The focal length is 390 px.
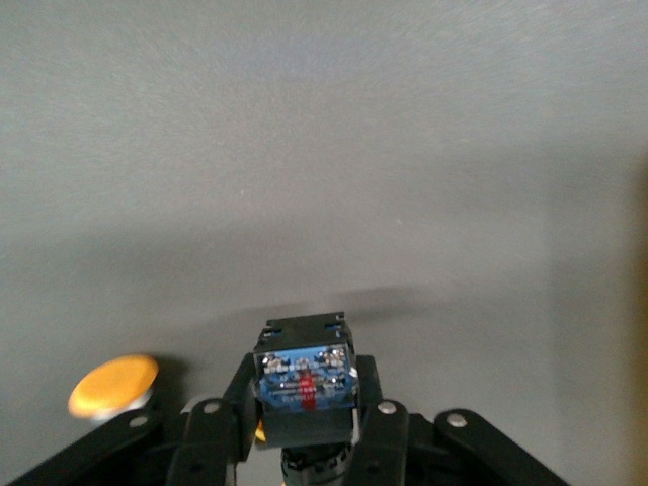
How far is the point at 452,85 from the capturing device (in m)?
0.175

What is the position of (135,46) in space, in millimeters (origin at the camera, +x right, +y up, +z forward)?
(-85, 88, 173)

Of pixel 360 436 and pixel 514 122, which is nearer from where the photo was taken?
pixel 360 436

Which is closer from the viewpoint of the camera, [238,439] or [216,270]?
[238,439]

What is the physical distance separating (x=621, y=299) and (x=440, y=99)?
0.140 m

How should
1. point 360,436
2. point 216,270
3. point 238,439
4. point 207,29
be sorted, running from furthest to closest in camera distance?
point 216,270
point 207,29
point 238,439
point 360,436

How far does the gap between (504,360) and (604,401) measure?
6.5 centimetres

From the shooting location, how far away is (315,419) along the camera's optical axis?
5.40 inches

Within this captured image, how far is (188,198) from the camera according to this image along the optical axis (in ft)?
0.626

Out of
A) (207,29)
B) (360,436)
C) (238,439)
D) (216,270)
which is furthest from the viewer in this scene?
(216,270)

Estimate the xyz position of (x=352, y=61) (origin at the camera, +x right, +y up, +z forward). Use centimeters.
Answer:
(1.1, 8.1, 17.3)

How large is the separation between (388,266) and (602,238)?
4.22 inches

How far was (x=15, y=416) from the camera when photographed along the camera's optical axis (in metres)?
0.227

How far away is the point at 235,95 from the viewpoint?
17.8cm

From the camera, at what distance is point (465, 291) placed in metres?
0.201

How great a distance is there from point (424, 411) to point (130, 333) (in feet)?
0.555

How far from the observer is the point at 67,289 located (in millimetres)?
205

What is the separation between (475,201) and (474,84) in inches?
2.11

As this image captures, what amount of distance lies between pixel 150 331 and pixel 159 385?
0.111 ft

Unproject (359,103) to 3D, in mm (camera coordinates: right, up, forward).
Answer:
(15, 64, 178)

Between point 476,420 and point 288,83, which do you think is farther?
point 288,83

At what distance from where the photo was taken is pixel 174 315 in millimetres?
208

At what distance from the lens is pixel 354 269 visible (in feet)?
0.654
